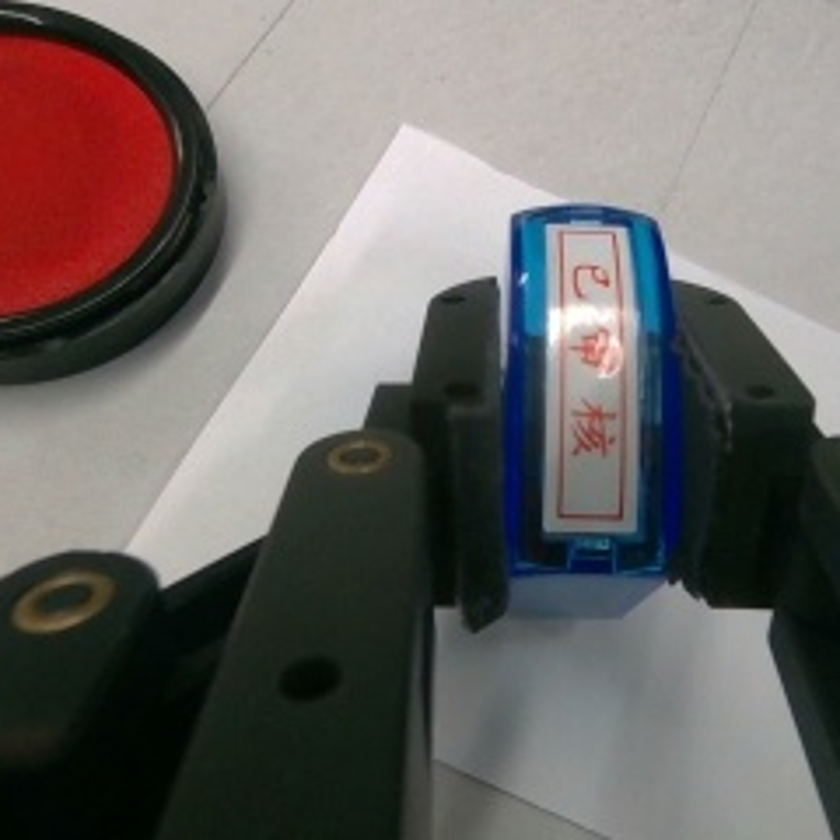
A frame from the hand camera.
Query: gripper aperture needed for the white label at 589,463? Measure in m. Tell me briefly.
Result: I'd put it at 0.011 metres.
